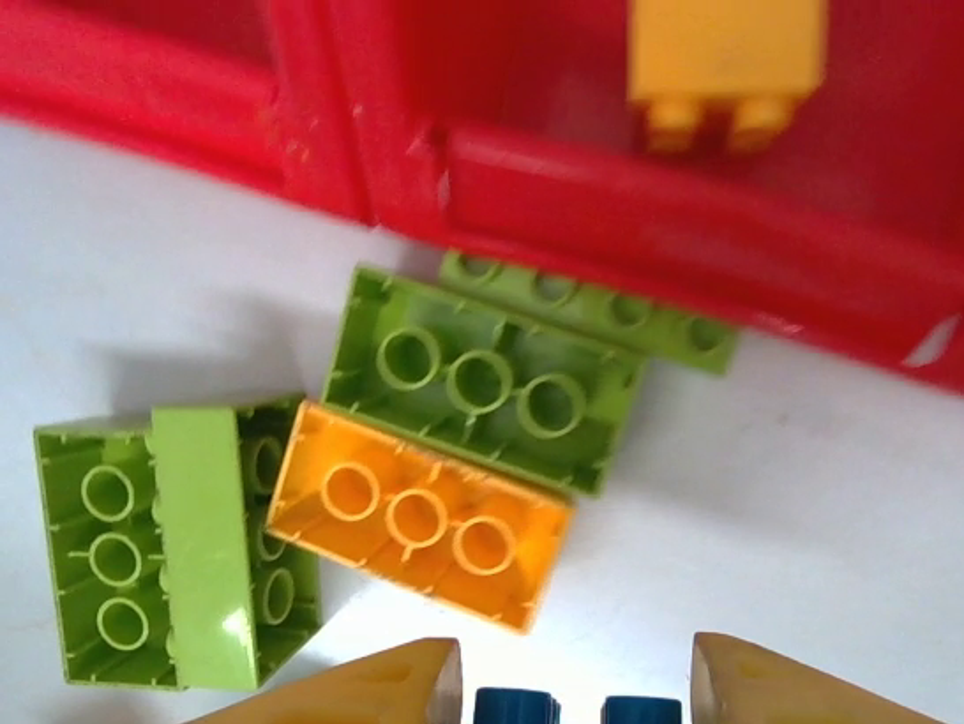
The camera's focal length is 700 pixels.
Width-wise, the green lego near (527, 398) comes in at 3.2 cm.
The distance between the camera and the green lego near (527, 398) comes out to 14.4 cm.
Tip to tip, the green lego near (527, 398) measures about 6.2 cm.
